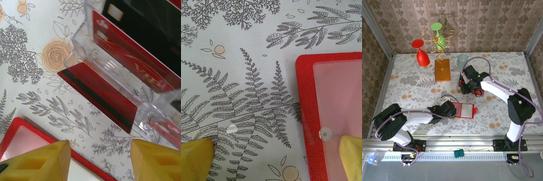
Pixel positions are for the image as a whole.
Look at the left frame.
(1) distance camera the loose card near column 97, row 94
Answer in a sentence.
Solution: From the viewpoint of this photo, the loose card near column 97, row 94 is 143 millimetres away.
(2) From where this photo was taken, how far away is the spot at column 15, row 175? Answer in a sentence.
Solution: The distance between the lens and the spot at column 15, row 175 is 59 millimetres.
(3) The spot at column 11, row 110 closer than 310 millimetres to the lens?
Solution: yes
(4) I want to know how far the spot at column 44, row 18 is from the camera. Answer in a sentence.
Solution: From the viewpoint of this photo, the spot at column 44, row 18 is 188 millimetres away.
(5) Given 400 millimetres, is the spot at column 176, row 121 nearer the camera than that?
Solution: yes
